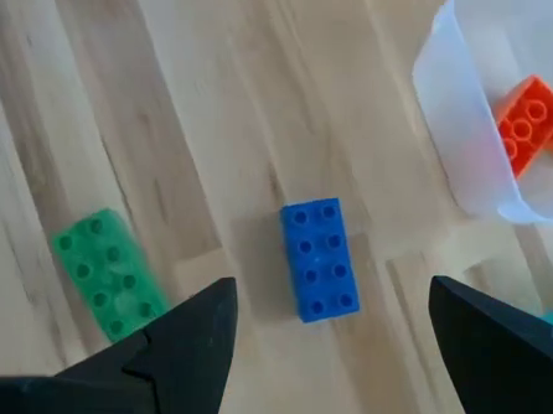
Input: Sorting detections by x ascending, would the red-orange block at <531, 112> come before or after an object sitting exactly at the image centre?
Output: After.
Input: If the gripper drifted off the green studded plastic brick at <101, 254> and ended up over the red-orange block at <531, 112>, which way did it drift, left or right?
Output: Right.
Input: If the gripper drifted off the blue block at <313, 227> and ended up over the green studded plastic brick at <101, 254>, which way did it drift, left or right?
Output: Left.
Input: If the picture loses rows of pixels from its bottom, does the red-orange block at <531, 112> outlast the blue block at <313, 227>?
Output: Yes.
